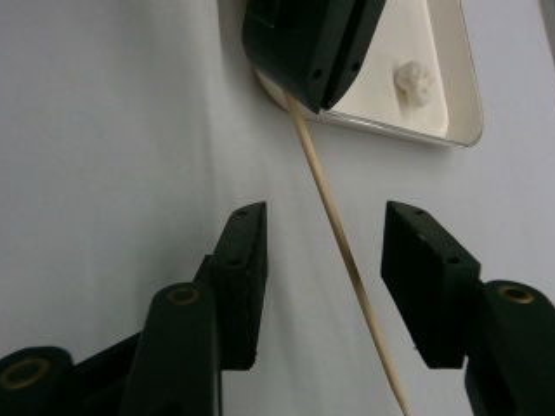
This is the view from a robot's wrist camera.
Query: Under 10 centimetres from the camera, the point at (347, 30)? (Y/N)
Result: Y
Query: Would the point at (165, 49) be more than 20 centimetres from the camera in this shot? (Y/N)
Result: N
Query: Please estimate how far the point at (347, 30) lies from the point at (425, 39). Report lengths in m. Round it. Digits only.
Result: 0.17
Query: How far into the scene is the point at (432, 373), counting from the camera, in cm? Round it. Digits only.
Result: 17
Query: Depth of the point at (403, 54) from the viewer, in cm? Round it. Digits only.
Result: 20
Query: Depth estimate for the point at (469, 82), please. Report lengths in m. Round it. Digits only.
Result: 0.21
